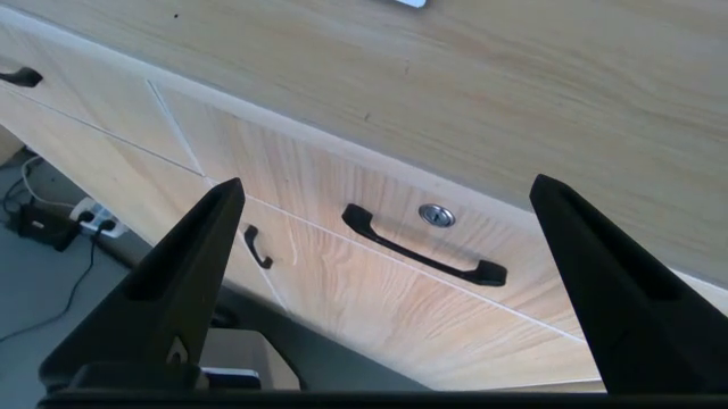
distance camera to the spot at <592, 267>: 9 cm
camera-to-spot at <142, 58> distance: 26 cm
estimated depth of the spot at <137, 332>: 7 cm
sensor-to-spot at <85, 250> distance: 105 cm
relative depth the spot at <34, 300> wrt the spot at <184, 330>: 89 cm
